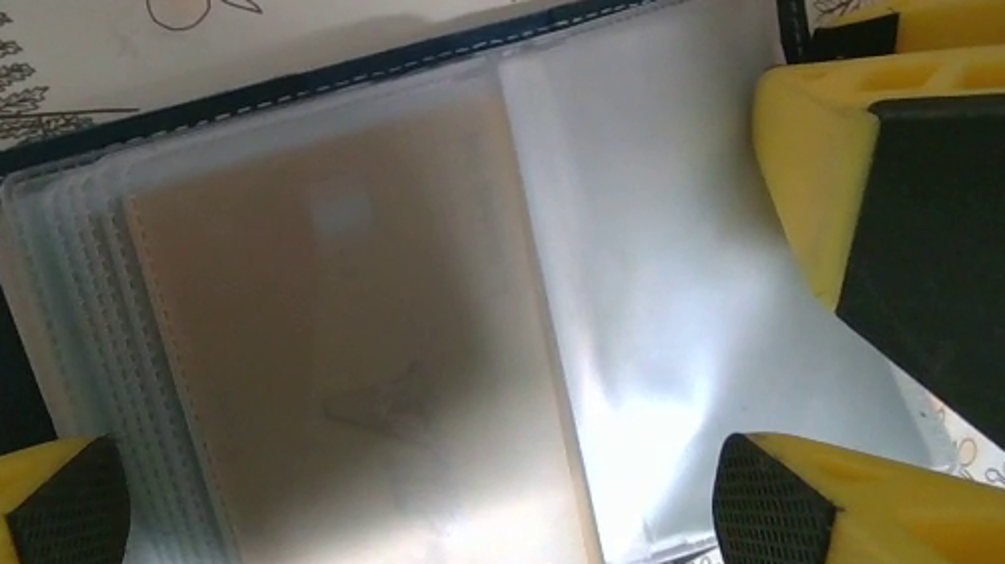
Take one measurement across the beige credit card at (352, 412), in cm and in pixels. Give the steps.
Real span ~ 5.6 cm
Opposite edges: (200, 454), (556, 357)
Apparent span = sqrt((556 - 200)**2 + (454 - 357)**2) = 369 px
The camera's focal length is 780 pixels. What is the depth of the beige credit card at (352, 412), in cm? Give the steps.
Depth = focal length * real span / apparent span = 780 * 5.6 / 369 = 11.8 cm
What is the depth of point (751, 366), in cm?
14.6
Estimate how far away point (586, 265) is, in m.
0.13
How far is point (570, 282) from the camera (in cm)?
12.8
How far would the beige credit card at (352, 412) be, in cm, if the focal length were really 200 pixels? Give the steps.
Depth = focal length * real span / apparent span = 200 * 5.6 / 369 = 3.0 cm
